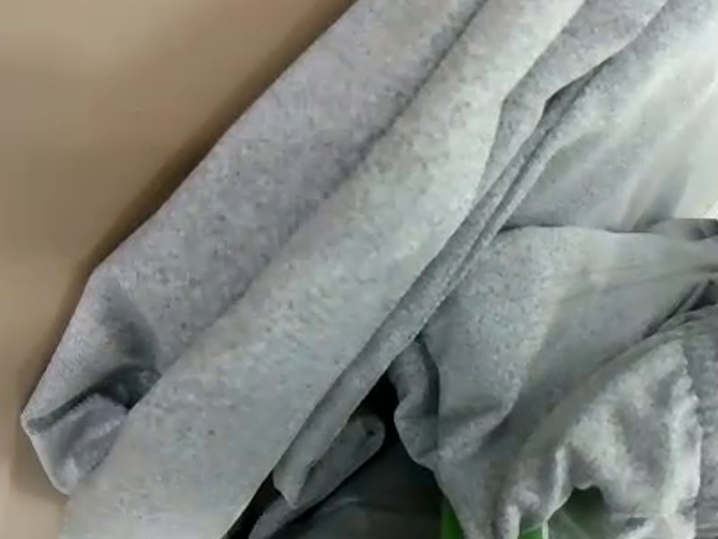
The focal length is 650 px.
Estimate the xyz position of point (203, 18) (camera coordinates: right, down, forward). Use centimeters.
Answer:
(-1.9, -2.9, 7.1)

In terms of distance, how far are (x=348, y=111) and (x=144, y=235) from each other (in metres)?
0.033

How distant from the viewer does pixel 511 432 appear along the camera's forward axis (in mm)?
118

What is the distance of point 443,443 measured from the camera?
0.117 m

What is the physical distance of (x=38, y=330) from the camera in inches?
3.59

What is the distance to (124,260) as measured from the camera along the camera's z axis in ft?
0.281

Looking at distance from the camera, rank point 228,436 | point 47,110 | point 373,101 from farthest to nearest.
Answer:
1. point 228,436
2. point 373,101
3. point 47,110

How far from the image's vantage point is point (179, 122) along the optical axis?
0.082 meters

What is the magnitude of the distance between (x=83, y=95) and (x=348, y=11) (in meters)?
0.037

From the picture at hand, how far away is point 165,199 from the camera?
3.64 inches

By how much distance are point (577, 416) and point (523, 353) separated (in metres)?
0.016

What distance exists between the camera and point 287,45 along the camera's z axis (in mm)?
85

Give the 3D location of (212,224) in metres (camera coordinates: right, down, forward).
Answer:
(-0.020, -0.006, 0.089)

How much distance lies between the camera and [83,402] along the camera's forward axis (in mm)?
108

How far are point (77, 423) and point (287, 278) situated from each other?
5.2cm

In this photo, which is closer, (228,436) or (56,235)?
(56,235)

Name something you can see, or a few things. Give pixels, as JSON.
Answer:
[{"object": "training pants", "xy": [572, 307]}]

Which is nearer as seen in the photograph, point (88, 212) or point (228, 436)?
point (88, 212)
